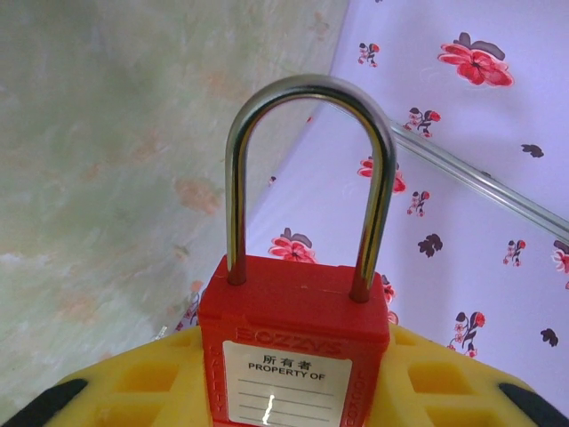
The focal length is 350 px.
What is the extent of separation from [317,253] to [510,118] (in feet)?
1.48

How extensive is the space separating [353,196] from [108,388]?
2.553 ft

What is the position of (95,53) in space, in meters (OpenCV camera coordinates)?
(-0.082, -0.069, 0.150)

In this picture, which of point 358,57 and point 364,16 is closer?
point 364,16

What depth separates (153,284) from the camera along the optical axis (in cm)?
40.9

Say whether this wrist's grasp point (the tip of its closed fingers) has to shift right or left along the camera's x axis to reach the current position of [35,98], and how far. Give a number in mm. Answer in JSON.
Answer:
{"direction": "left", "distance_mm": 99}

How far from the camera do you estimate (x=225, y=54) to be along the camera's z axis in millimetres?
259

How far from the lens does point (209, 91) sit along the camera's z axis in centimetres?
26.8

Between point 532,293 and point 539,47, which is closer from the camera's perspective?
point 539,47

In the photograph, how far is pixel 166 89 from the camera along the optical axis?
0.21m

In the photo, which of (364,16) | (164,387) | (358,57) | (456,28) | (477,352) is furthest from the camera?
(477,352)

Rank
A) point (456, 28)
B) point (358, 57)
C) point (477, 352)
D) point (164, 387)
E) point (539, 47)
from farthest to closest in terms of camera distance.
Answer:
point (477, 352) > point (358, 57) > point (456, 28) > point (539, 47) > point (164, 387)

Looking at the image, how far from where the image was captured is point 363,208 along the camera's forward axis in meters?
0.81

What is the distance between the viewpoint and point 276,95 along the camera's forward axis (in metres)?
0.06

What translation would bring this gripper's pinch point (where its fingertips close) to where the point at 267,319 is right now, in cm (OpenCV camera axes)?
(-0.5, -0.8, -2.4)

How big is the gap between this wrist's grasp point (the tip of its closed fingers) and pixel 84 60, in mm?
137

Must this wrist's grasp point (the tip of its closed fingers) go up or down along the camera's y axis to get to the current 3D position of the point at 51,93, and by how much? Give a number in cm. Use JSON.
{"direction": "up", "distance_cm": 7.8}

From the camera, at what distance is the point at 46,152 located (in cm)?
15.5

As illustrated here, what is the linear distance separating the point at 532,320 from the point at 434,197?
35.0 cm

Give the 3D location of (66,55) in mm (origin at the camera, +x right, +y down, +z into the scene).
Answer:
(-86, -62, 137)

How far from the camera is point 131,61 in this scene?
0.566 feet

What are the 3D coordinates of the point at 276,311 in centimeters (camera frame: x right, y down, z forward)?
(-0.2, 2.0, 7.2)

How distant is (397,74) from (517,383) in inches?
26.76

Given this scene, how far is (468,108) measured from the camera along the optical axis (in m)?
0.64

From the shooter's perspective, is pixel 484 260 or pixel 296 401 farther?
pixel 484 260

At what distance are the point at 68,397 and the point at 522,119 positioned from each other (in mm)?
714

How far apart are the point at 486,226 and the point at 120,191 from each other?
818mm
